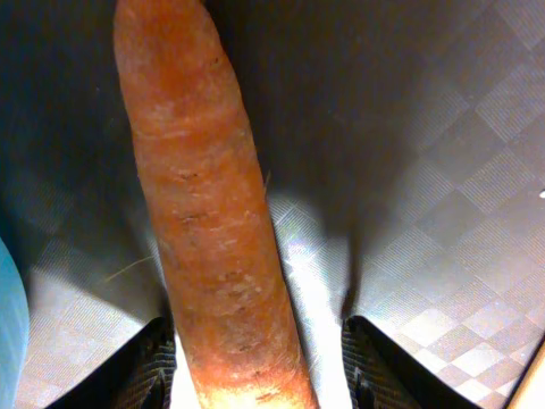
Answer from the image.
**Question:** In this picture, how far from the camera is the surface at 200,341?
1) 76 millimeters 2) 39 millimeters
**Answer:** 1

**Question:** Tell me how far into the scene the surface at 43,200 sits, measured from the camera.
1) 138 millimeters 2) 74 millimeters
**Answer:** 2

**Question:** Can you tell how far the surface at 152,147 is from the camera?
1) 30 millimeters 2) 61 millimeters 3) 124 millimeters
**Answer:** 2

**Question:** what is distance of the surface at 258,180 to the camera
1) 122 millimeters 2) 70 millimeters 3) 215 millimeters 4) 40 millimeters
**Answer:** 2

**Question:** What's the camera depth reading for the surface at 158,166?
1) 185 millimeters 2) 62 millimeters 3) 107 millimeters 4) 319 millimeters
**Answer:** 2

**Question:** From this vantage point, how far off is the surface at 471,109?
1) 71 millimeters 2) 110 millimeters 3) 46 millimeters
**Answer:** 1

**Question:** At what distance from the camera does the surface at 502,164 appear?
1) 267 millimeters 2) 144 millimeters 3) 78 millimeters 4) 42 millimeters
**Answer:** 3

